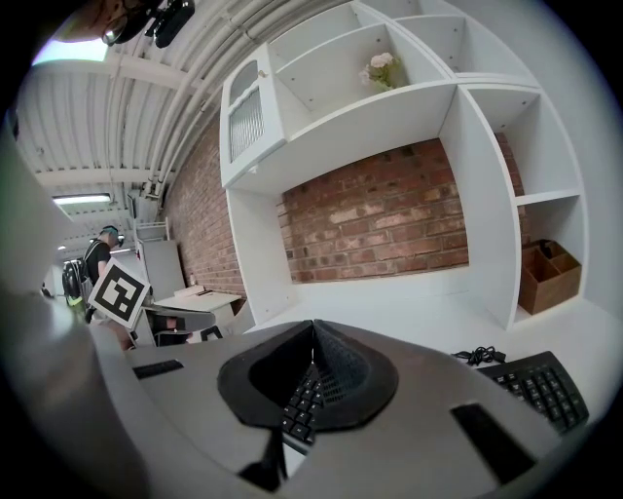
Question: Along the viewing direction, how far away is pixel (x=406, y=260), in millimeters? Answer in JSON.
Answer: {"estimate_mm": 494}

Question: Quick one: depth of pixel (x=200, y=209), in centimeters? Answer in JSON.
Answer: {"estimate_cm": 127.2}

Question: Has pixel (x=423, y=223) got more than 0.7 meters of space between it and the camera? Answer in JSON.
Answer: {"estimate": false}

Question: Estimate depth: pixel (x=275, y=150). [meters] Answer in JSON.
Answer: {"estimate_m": 0.340}

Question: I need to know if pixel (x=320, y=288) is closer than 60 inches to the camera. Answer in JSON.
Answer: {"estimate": true}

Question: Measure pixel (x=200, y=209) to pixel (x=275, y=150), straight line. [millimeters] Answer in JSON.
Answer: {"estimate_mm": 1421}

